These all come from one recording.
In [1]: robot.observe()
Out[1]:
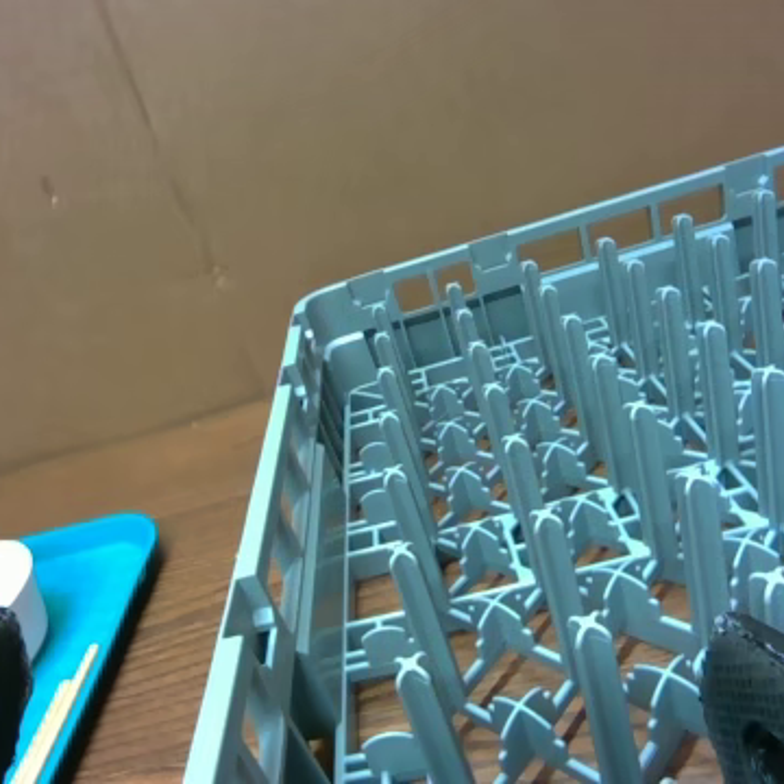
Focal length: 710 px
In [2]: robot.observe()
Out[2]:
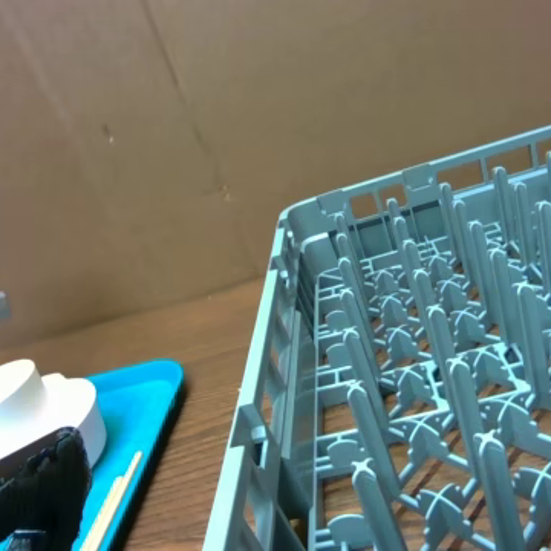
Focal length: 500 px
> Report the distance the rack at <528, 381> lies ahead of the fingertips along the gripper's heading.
For the fingertips to be even with the rack at <528, 381>, the arm must advance 18.5 centimeters.
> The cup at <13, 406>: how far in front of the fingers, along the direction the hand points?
Along where the gripper points, the separation between its tips and the cup at <13, 406> is 22.0 centimeters.
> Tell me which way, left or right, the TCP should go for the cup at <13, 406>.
From the hand's current position, the cup at <13, 406> is to the left.
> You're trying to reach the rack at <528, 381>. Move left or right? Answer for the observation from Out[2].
To grasp the rack at <528, 381>, the jaws have to slide right.
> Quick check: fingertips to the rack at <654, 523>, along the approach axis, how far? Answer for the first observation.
Depth-wise, along the approach, the rack at <654, 523> lies in front of the fingers by 18.6 centimeters.
